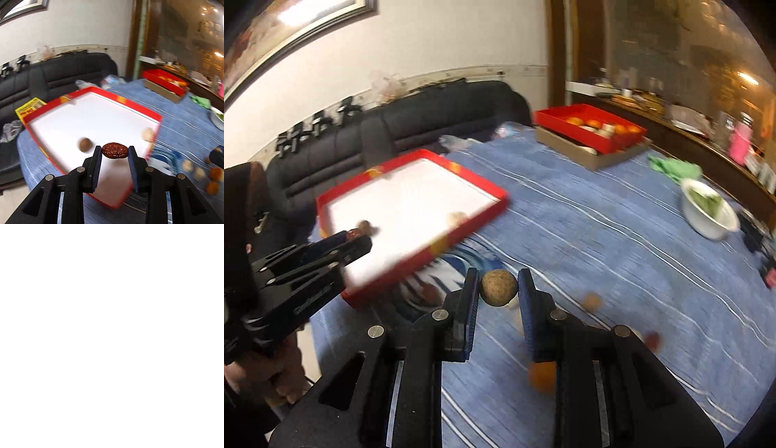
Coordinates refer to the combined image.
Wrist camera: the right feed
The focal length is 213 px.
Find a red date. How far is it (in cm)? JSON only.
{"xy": [653, 339], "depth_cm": 14.5}
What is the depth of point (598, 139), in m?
0.39
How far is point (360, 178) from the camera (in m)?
0.36
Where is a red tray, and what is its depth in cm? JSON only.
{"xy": [410, 210], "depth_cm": 31.9}
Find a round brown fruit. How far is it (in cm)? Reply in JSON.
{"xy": [498, 287], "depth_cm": 11.2}
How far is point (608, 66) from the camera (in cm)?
87.4
